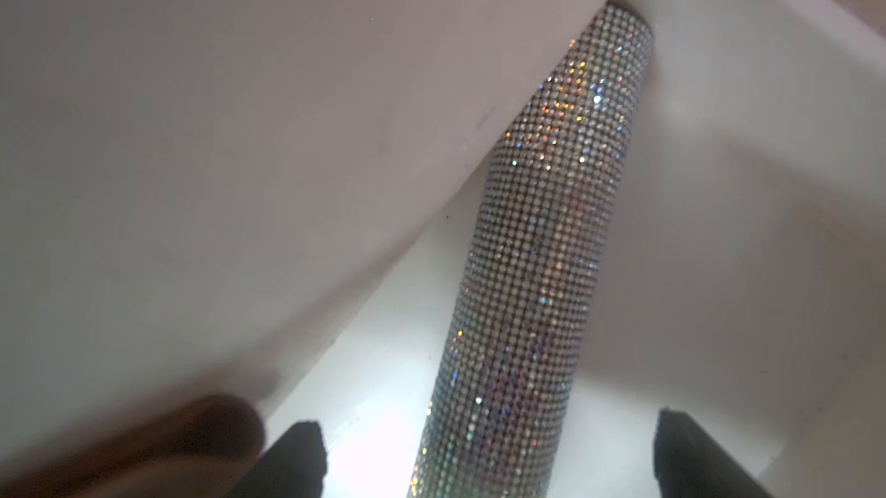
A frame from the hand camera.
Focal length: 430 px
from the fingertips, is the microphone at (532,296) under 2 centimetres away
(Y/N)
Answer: N
